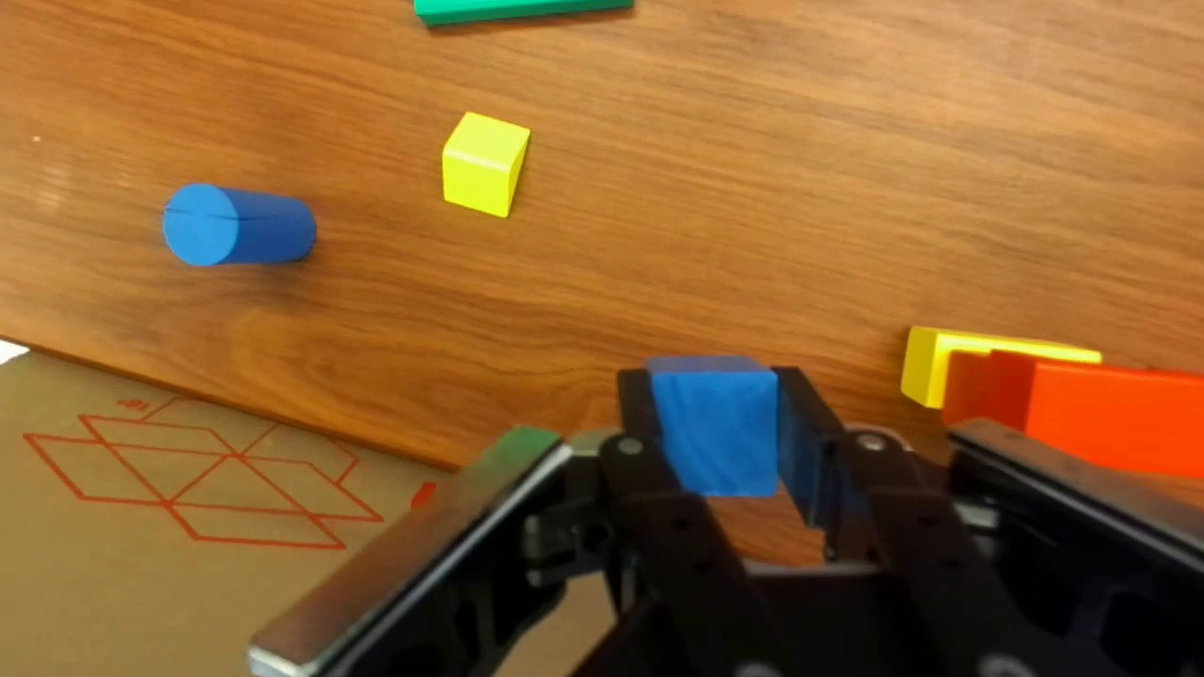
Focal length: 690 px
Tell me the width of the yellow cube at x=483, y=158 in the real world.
3.2cm
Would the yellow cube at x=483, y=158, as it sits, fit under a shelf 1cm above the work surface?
no
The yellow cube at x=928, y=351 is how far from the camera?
27.1cm
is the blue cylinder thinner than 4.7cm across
yes
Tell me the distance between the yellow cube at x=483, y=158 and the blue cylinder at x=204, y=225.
10.5cm
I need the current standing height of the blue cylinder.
6.1cm
